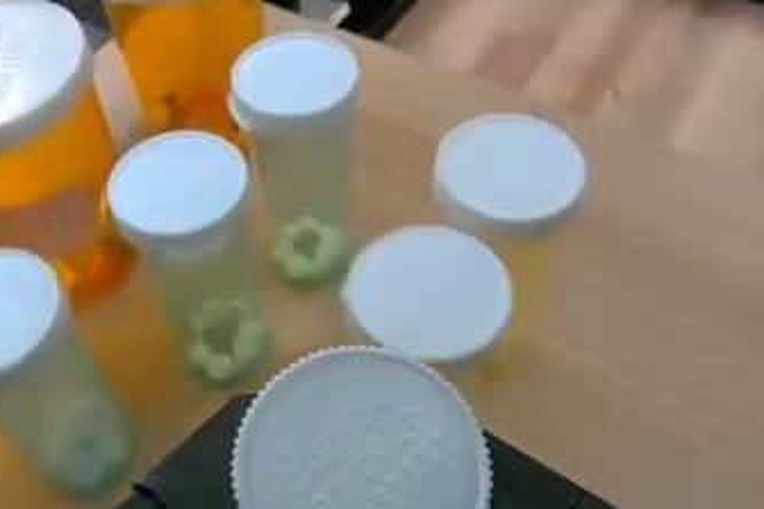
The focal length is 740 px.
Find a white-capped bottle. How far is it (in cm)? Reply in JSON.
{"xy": [360, 478], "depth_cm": 7.5}
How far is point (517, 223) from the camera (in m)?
0.126
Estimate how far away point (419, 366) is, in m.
0.081
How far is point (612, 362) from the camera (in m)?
0.174
